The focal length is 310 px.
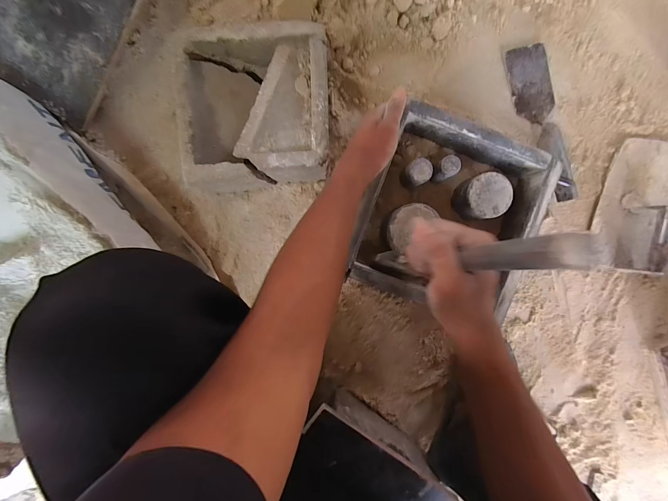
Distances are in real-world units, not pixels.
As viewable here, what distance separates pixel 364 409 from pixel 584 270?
452mm

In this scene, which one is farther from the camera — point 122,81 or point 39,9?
point 122,81

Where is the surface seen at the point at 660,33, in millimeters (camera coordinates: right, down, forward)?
(548, -365, 517)

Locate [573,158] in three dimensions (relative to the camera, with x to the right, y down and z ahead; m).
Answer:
(0.404, -0.155, 0.519)

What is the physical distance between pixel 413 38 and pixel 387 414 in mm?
628

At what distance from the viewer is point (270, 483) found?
0.149m

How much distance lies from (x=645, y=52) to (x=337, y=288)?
0.677m

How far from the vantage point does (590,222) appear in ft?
1.720

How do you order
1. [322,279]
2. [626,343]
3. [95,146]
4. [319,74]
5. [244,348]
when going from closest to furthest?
1. [244,348]
2. [322,279]
3. [319,74]
4. [95,146]
5. [626,343]

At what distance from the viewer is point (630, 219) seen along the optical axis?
0.523m

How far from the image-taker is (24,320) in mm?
161

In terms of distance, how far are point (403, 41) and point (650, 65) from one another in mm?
419

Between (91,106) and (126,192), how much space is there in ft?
0.446

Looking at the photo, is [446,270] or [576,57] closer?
[446,270]

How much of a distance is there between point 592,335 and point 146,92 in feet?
2.864

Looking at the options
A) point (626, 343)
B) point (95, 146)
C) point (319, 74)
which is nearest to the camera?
point (319, 74)

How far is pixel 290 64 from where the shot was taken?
1.385ft

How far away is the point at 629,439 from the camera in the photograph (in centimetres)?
57.8

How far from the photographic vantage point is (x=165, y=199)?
1.674ft

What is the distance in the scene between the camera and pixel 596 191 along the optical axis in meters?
0.519

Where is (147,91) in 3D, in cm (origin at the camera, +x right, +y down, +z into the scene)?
(-30.5, -26.0, 50.4)

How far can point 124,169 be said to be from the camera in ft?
1.651

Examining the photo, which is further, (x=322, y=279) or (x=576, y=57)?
(x=576, y=57)
